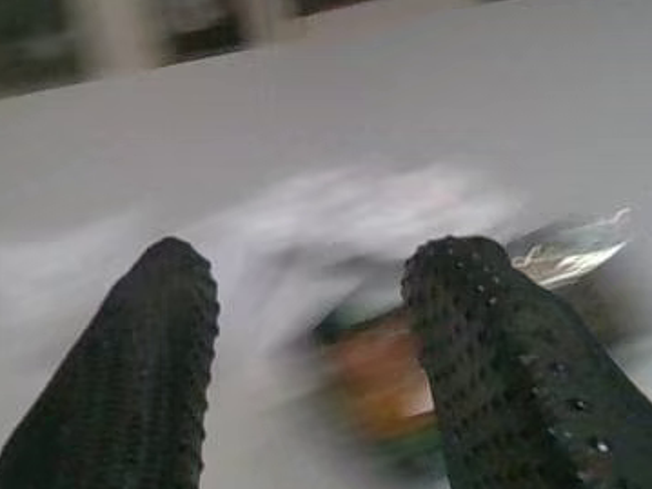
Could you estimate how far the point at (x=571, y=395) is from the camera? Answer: 68 mm
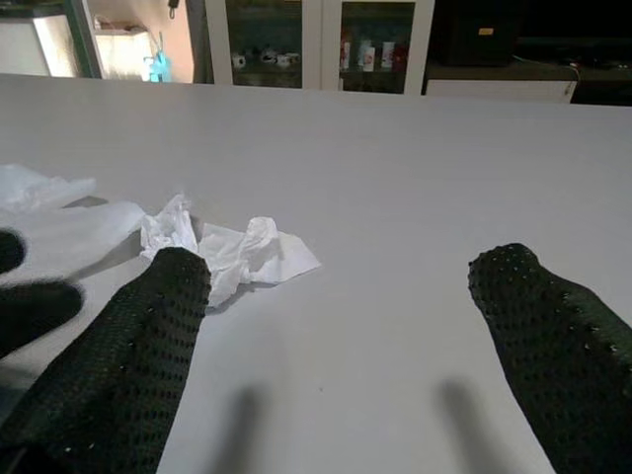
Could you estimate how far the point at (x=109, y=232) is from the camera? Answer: 219 mm
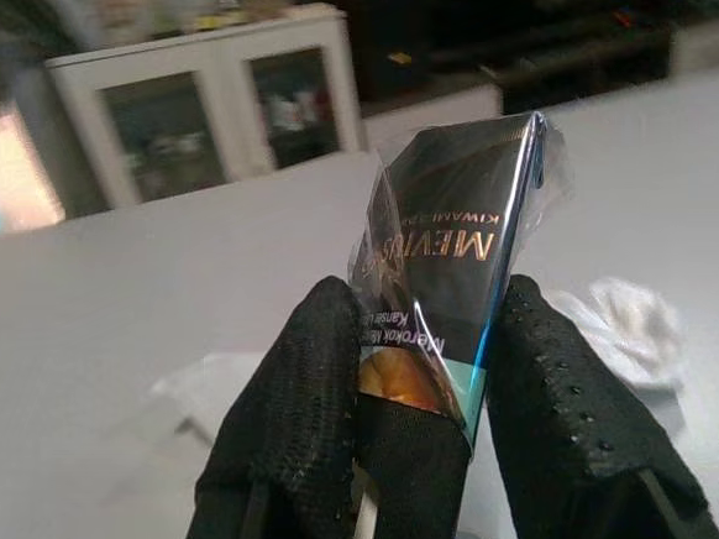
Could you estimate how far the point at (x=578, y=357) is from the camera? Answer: 70 mm
